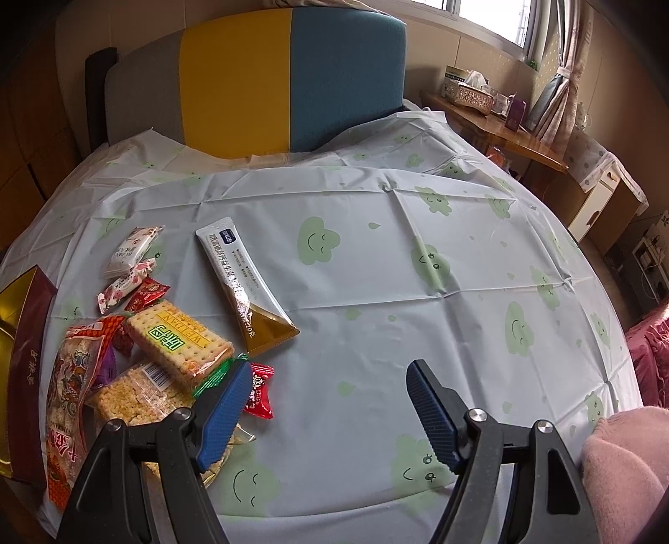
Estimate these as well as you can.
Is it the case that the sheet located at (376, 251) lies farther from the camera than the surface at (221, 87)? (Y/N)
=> N
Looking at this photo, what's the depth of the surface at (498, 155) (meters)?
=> ~0.896m
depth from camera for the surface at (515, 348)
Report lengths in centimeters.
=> ~20.3cm
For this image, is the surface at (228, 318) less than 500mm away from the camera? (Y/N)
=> Y
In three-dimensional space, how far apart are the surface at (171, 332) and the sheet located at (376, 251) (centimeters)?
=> ~20.7cm
